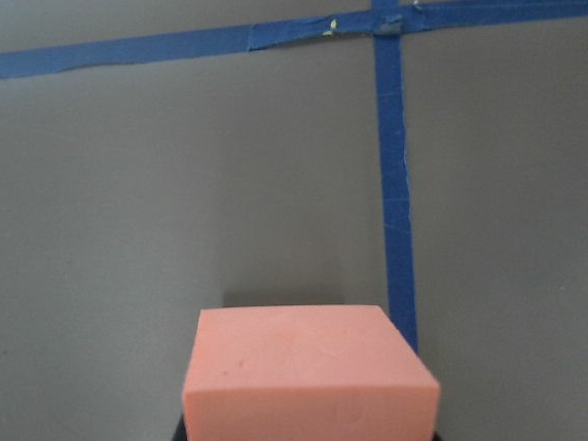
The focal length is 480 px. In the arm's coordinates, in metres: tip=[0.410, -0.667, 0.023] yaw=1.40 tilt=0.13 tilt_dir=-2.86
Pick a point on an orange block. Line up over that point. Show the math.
Orange block: pixel (310, 399)
Where the gripper would land: (296, 419)
Error right in the image ≈ 0.003 m
Error up in the image ≈ 0.021 m
Image right, in the arm's axes = (cos(yaw), sin(yaw)) = (cos(1.40), sin(1.40)) = (0.170, 0.985)
Image up, in the arm's axes = (-sin(yaw), cos(yaw)) = (-0.985, 0.170)
Move = error right × image right + error up × image up = 0.003 × (0.170, 0.985) + 0.021 × (-0.985, 0.170) = (-0.020, 0.007) m
Target = tip + move = (0.410, -0.667) + (-0.020, 0.007) = (0.390, -0.660) m
Distance to move = √((-0.020)² + 0.007²) = 0.021 m
Lined up to begin with (within 0.02 m)? 0.021 ≥ 0.02, so no
